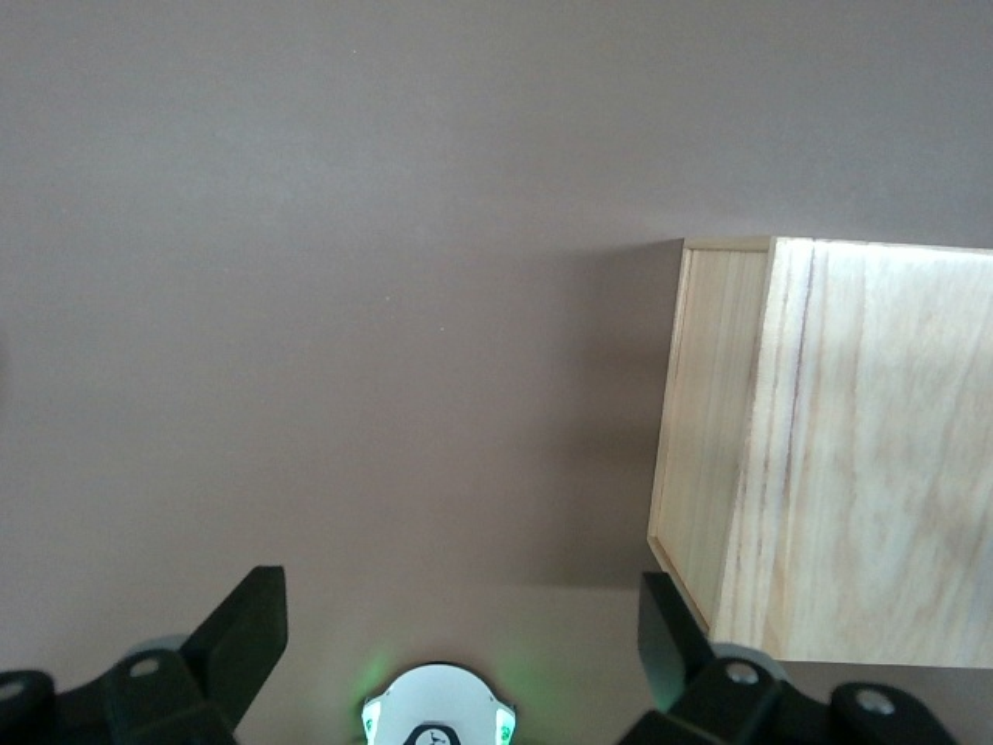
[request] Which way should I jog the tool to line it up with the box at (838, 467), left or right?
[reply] right
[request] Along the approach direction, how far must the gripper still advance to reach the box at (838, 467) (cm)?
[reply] 29.6cm
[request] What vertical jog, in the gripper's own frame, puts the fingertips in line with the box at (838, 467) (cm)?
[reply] down by 3.2cm
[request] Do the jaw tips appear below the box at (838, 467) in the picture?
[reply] yes
